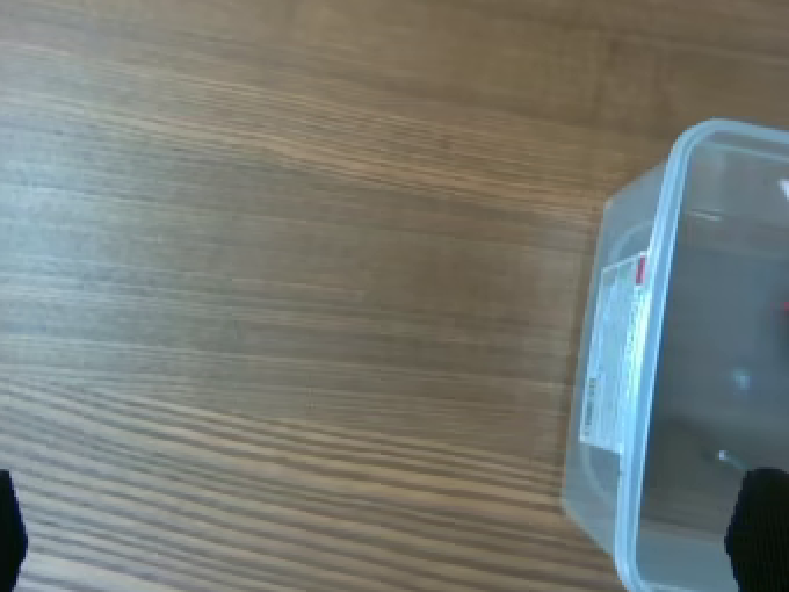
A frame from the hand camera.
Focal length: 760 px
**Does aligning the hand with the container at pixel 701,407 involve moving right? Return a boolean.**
True

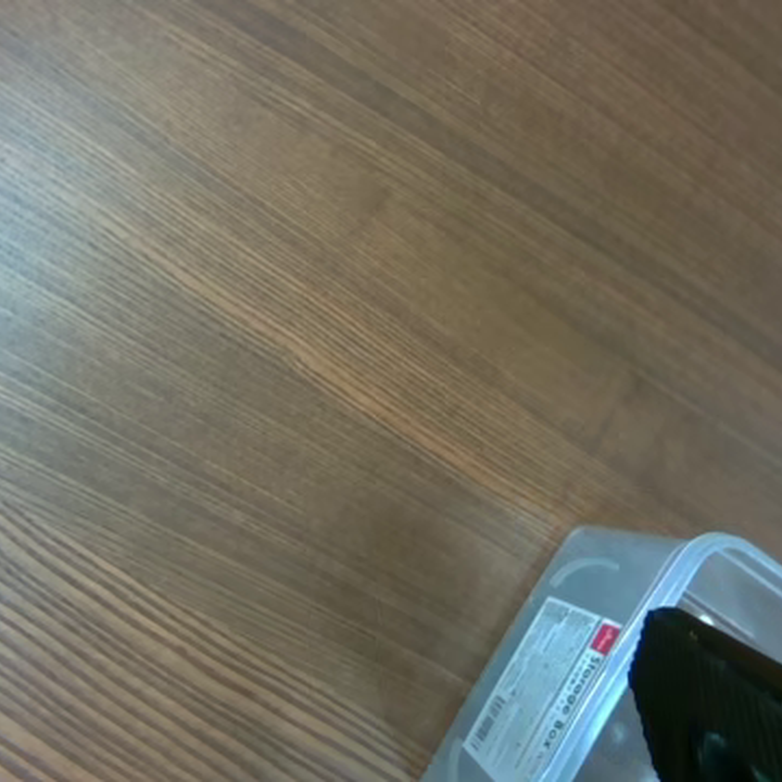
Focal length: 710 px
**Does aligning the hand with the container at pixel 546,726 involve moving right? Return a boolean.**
True

